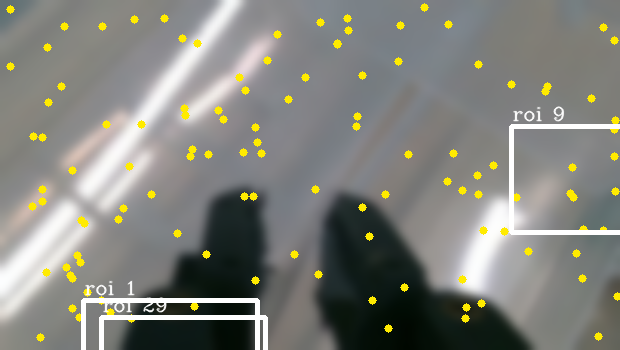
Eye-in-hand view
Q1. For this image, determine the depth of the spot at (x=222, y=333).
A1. 3.0 inches.

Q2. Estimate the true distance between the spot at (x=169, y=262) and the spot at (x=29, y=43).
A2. 7.0 inches.

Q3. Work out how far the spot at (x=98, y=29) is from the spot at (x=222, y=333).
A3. 12.0 inches.

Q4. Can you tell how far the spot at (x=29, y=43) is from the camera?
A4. 12.0 inches.

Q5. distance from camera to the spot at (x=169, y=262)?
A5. 10.6 inches.

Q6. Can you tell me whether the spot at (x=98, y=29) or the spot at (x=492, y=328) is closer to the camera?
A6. The spot at (x=492, y=328).

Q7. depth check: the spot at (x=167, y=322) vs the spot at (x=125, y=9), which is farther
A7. The spot at (x=125, y=9).

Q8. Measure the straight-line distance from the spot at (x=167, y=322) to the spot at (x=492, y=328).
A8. 1.8 inches.

